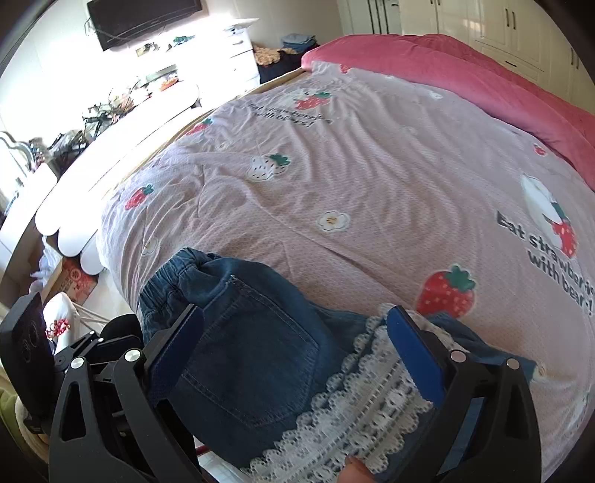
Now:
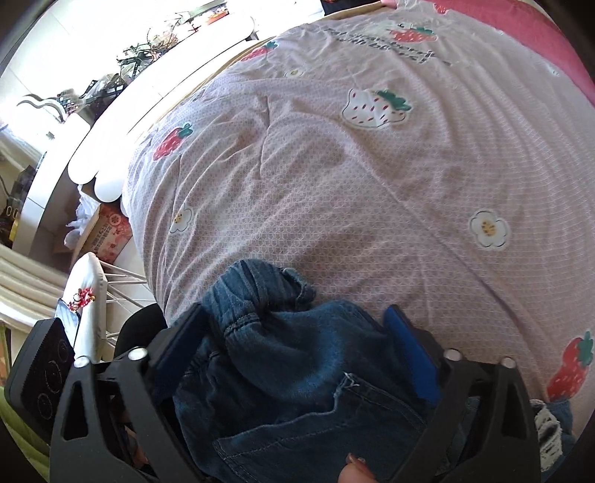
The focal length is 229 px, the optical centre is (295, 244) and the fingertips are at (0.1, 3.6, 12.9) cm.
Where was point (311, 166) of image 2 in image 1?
[226, 207]
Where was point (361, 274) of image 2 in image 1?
[251, 256]
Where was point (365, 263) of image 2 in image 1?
[253, 250]
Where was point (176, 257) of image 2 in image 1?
[146, 269]
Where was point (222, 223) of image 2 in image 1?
[176, 244]
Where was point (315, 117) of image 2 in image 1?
[230, 178]
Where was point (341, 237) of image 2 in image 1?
[240, 240]
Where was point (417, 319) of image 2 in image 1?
[283, 272]
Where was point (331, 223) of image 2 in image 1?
[235, 233]
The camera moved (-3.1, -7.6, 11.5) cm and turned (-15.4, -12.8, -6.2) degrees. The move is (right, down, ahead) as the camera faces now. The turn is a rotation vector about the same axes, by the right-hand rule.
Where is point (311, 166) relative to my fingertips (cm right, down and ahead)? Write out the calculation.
Same point in image 1: (226, 207)
Lens distortion: small
Corrected for the turn = (226, 207) rotated by (15.4, 12.8, 6.2) degrees = (284, 137)
Parallax in y = 137 - 166 = -29 px
Pixels from centre = 137 - 244 = -107 px
Depth = (focal length · move down - pixels from centre · move ahead) / parallax = (229 · (-7.6) - (-107) · 11.5) / (-29) = (-1740.4 - (-1230.5)) / (-29) = -509.9 / (-29) = 17.6 cm
Right of the camera ≈ 1.2 cm
Down from the camera ≈ -6.3 cm
Offset = (right, down, depth) - fingertips = (1.2, -6.3, 17.6) - (0.1, 3.6, 12.9) = (1.1, -9.9, 4.7) cm
If I closed now, would that point be between the fingertips? no
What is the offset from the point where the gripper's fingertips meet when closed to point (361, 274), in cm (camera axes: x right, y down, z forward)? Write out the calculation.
Same point in image 1: (251, 256)
Lens distortion: small
Corrected for the turn = (251, 256) rotated by (15.4, 12.8, 6.2) degrees = (305, 192)
Parallax in y = 192 - 274 = -82 px
Pixels from centre = 192 - 244 = -52 px
Depth = (focal length · move down - pixels from centre · move ahead) / parallax = (229 · (-7.6) - (-52) · 11.5) / (-82) = (-1740.4 - (-598)) / (-82) = -1142.4 / (-82) = 13.9 cm
Right of the camera = (x - centre x) · depth / focal length = (361 - 295) · 13.9 / 229 = 4.0 cm
Down from the camera = (y - centre y) · depth / focal length = (274 - 244) · 13.9 / 229 = 1.8 cm
Offset = (right, down, depth) - fingertips = (4.0, 1.8, 13.9) - (0.1, 3.6, 12.9) = (3.9, -1.8, 1.0) cm
If I closed now, would that point be between the fingertips? maybe
